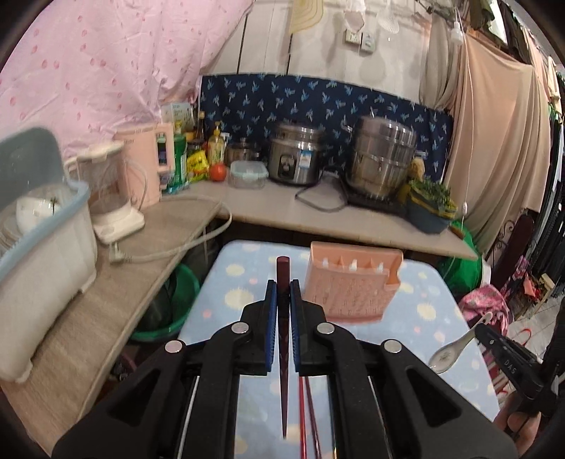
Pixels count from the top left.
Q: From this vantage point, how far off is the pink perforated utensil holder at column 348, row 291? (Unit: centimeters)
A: roughly 36.7 cm
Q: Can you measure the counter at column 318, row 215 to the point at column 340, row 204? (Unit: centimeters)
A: roughly 16.9 cm
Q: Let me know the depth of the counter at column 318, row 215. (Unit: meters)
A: roughly 0.741 m
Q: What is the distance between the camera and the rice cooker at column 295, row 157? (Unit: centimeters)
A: roughly 85.7 cm
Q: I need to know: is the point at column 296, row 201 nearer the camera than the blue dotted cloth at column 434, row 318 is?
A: no
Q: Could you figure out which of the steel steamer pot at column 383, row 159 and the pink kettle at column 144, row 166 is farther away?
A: the steel steamer pot
